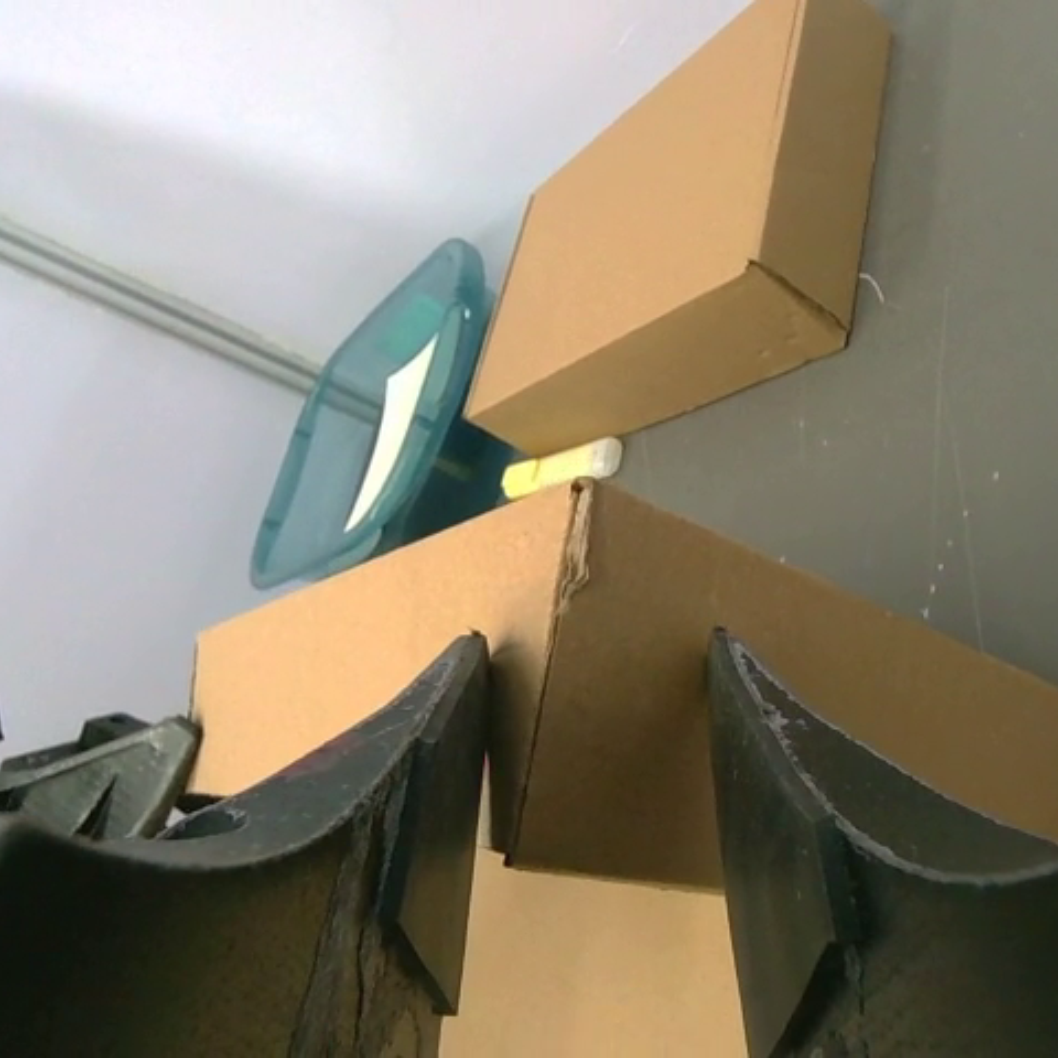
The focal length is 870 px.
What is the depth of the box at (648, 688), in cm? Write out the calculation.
Real size: about 6.2 cm
Endpoints: (624, 878), (671, 516)
Size in pixels = sqrt((671 - 624)^2 + (878 - 516)^2) = 365 px
Distance = focal length * real size / size in pixels = 870 * 6.2 / 365 = 14.8 cm
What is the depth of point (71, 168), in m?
0.729
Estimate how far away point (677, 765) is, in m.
0.149
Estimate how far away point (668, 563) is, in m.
0.153
